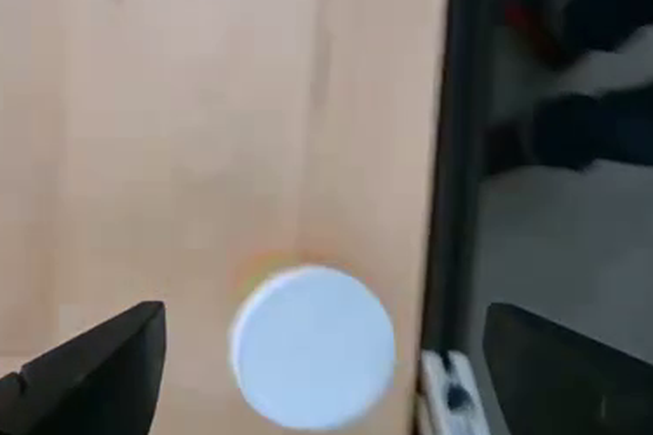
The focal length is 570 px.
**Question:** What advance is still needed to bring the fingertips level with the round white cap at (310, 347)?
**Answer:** 1.9 in

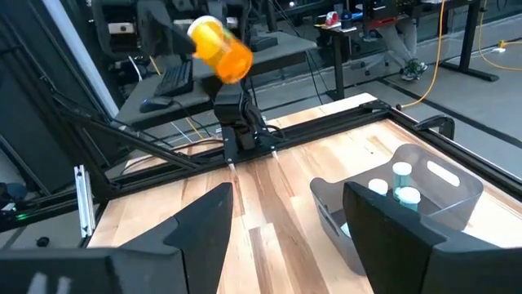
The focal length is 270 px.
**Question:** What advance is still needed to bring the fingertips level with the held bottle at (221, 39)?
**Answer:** 7.3 in

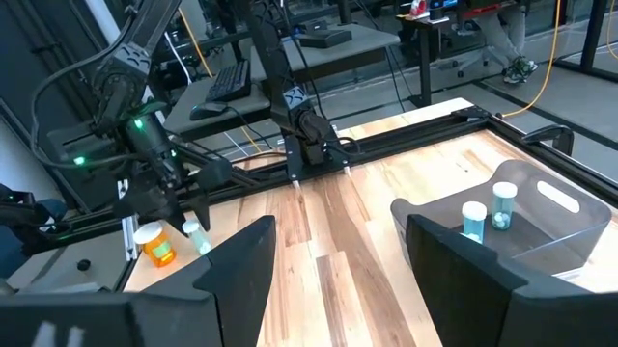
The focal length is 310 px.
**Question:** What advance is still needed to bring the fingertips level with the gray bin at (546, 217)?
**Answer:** 9.8 in

